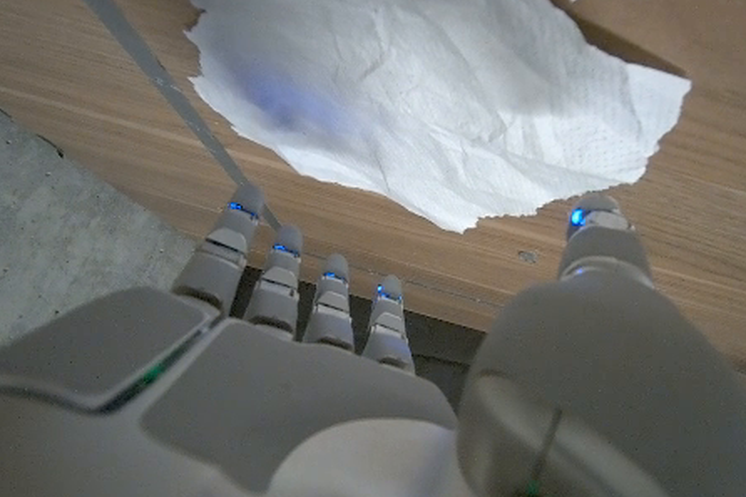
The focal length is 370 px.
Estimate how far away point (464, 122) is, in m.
0.180
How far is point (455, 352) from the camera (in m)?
0.852
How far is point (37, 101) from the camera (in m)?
0.295
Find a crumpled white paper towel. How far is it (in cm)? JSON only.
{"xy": [412, 69], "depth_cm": 15.9}
